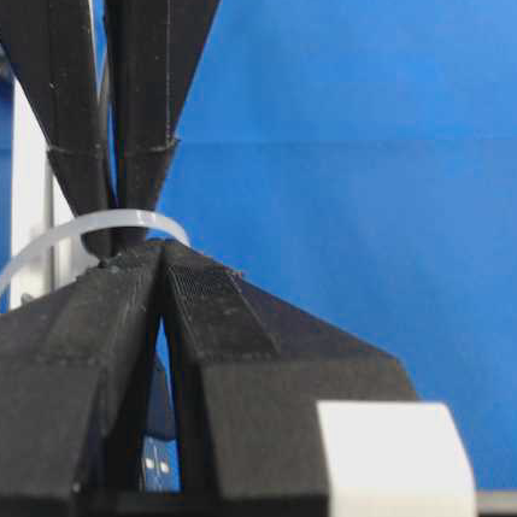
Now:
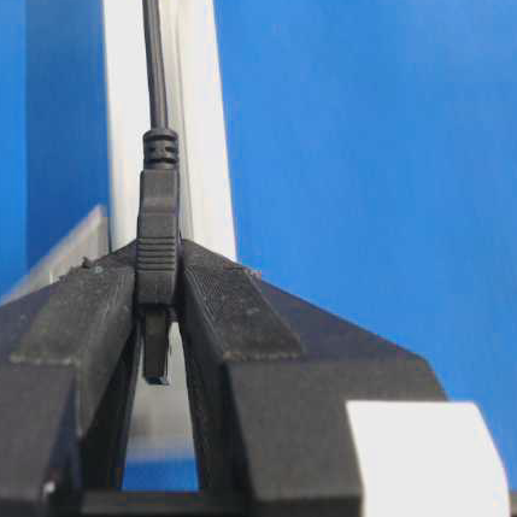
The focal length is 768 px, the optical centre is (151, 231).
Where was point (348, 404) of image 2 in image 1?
on the gripper
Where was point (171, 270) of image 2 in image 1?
moved
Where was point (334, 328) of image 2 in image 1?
on the gripper
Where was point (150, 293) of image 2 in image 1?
moved
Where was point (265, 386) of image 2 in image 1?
on the gripper
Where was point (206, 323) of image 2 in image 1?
on the gripper
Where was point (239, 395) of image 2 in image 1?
on the gripper
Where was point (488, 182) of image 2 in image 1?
out of view
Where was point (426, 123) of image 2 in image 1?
out of view
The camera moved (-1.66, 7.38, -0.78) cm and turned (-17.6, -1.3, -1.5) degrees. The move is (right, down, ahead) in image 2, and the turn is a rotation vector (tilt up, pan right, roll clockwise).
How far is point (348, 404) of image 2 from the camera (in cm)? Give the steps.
Match in image 1: it moves with the camera, so can't triangulate
Estimated depth ≈ 6.9 cm
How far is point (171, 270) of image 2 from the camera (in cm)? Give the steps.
Match in image 1: it moved, so can't triangulate
Estimated depth ≈ 13.1 cm
